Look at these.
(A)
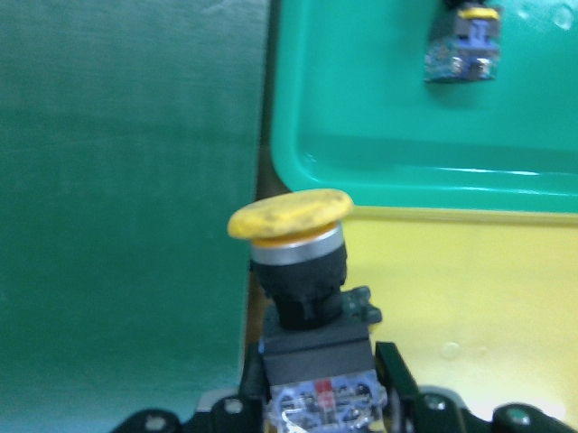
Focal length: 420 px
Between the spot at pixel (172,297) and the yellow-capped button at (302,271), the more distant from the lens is the spot at pixel (172,297).
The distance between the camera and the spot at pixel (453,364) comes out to 33 cm.
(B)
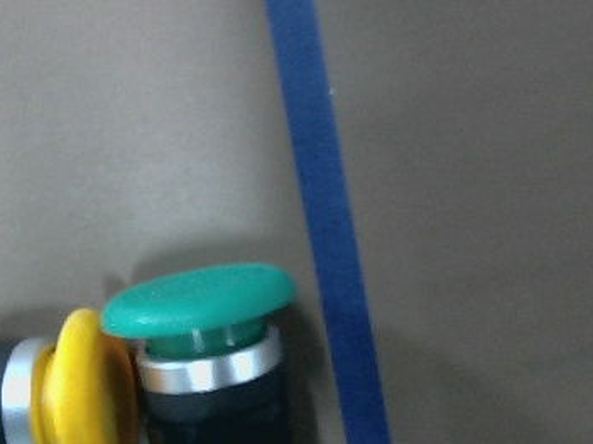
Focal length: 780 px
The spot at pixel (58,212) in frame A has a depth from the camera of 19 cm.
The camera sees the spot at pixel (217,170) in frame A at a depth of 20 cm.
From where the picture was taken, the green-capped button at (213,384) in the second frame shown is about 15 cm away.
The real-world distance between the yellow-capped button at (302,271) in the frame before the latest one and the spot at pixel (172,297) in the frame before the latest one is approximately 10 cm.
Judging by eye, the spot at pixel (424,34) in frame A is 27 cm from the camera.
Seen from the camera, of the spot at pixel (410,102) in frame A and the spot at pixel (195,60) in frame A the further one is the spot at pixel (410,102) in frame A.
